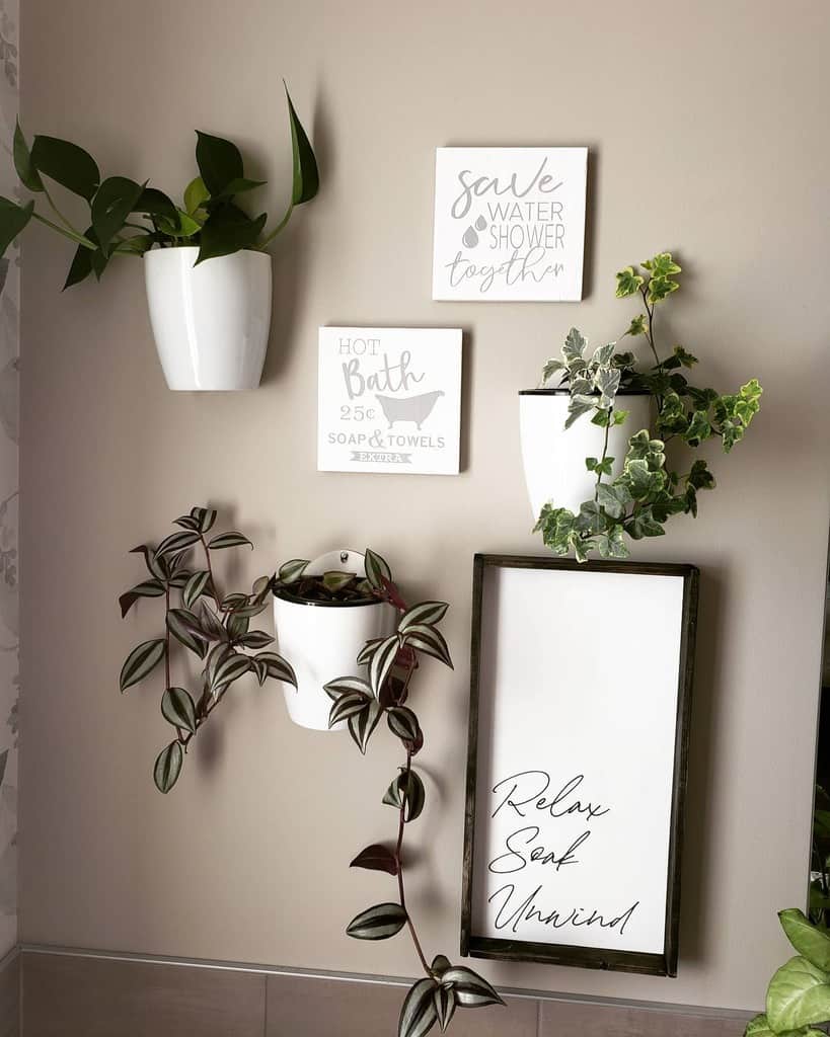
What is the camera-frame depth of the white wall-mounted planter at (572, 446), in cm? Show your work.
Edges: (518, 426), (649, 426)
Actual size parallel to the image plane ≈ 15.6 cm
Apparent size = 649 - 518 = 131 px
Focal length ≈ 900 px
Depth = focal length × actual size / apparent size = 900 × 15.6 / 131 = 107.2 cm
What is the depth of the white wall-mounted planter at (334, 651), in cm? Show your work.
Edges: (333, 551), (333, 730)
Actual size parallel to the image plane ≈ 23.1 cm
Apparent size = 730 - 551 = 179 px
Depth = focal length × actual size / apparent size = 900 × 23.1 / 179 = 116.1 cm
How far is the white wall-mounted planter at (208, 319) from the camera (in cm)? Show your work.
Edges: (196, 247), (196, 392)
Actual size parallel to the image plane ≈ 18.3 cm
Apparent size = 392 - 247 = 145 px
Depth = focal length × actual size / apparent size = 900 × 18.3 / 145 = 113.6 cm
